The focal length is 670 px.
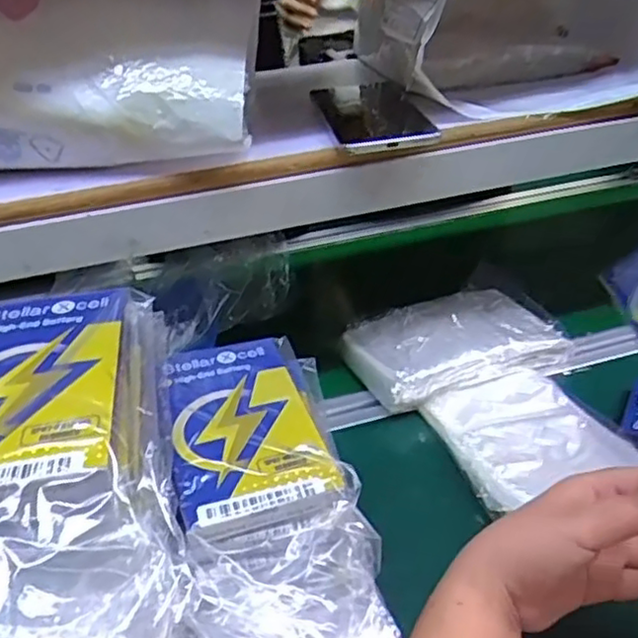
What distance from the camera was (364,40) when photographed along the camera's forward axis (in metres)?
0.729

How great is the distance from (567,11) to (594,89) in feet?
0.614

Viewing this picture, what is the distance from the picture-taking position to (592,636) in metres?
0.390

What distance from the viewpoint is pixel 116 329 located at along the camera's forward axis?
336mm

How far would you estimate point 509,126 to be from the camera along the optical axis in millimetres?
524

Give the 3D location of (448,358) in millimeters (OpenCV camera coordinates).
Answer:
(114, 34, 592)

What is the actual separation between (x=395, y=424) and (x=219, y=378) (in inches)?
9.24

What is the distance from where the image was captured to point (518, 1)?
0.649 m

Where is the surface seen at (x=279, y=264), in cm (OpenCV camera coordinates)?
(-3.5, -4.9, 59.9)

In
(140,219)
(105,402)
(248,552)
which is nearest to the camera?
(105,402)

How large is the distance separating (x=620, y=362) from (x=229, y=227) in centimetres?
39.4

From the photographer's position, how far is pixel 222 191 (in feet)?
1.592

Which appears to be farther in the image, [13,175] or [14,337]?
[13,175]

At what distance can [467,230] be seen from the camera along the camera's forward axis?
0.875 m

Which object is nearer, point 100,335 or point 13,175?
point 100,335

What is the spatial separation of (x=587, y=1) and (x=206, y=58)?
0.392 meters

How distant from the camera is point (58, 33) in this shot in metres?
0.446

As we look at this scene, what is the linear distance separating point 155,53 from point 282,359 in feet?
0.724

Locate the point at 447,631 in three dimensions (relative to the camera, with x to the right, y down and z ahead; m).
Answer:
(0.064, 0.155, 0.334)

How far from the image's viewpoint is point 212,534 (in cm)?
30.7

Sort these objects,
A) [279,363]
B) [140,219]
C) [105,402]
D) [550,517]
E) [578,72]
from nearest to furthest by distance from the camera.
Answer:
[105,402] < [550,517] < [279,363] < [140,219] < [578,72]

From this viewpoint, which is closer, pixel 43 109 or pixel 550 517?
pixel 550 517

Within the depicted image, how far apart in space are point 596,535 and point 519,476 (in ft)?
0.550
